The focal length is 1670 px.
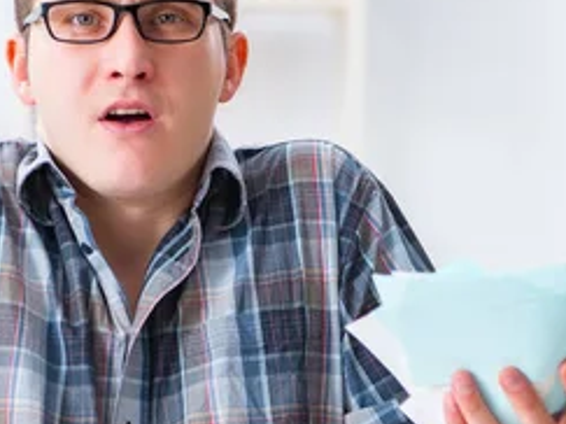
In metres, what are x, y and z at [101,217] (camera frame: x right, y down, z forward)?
(-0.17, 0.01, 1.53)

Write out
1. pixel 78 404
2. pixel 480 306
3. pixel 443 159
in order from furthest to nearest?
pixel 443 159 → pixel 78 404 → pixel 480 306

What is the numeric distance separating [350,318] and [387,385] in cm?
8

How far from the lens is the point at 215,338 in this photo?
149cm

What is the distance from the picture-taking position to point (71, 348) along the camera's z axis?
145cm

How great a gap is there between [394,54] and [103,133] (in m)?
2.43

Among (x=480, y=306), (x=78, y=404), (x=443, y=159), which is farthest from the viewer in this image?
(x=443, y=159)

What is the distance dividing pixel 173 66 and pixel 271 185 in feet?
0.52

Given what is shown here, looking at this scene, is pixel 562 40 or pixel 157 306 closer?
pixel 157 306

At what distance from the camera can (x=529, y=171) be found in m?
3.87

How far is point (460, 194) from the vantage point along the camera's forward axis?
383cm

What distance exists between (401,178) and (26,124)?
85 cm

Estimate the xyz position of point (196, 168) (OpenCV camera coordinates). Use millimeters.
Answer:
(-79, -40, 1537)

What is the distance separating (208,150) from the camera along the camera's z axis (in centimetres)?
155

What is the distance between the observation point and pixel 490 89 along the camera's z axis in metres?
3.86

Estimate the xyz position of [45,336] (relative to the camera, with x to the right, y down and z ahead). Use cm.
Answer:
(-21, 11, 145)

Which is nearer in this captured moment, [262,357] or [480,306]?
[480,306]

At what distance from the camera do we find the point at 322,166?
5.15 feet

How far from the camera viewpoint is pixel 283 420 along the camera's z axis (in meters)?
1.47

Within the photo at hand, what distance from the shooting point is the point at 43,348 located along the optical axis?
1446mm

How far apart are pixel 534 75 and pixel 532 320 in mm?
2907

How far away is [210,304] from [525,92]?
2476 millimetres
